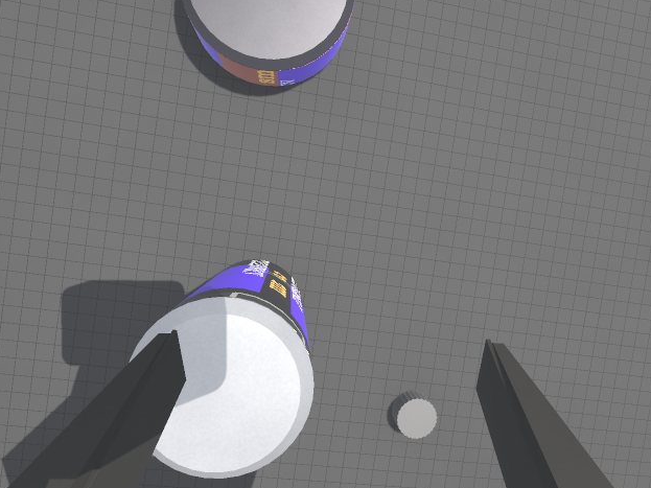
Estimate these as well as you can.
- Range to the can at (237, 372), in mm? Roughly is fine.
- about 129 mm
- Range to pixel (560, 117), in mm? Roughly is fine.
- about 271 mm
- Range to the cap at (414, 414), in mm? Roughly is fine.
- about 259 mm
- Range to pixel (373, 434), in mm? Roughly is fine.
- about 272 mm
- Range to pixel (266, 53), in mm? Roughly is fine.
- about 221 mm
